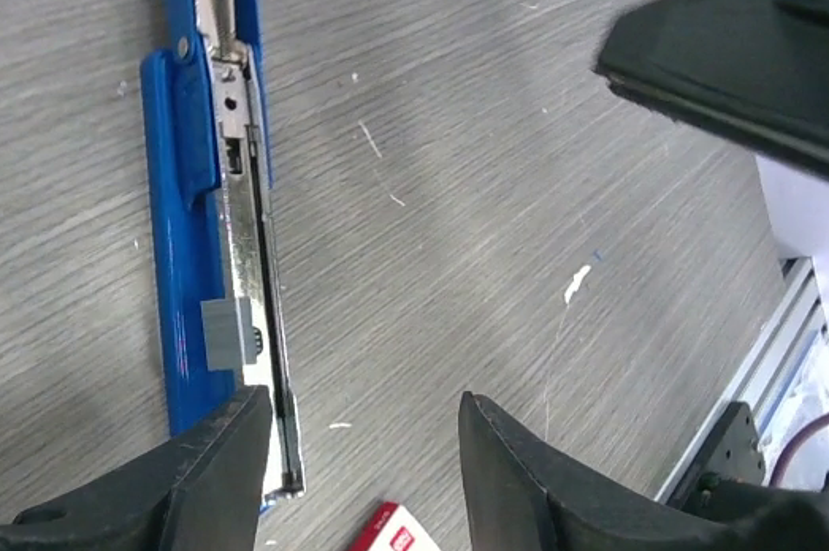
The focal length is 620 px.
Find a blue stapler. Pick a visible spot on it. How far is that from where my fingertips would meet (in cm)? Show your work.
Where the fingertips would meet: at (362, 401), depth ≈ 14.9 cm
Blue stapler: at (206, 146), depth ≈ 18.0 cm
Ahead = object depth − fingertip depth = 18.0 − 14.9 = 3.1 cm
Right of the fingertips ≈ -4.5 cm
Down from the fingertips ≈ -7.0 cm
Distance = √(ahead² + right² + down²) = √(3.1² + (-4.5)² + (-7.0)²) = 8.9 cm
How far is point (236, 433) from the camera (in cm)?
11.2
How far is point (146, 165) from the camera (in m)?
0.195
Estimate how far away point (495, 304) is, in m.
0.296
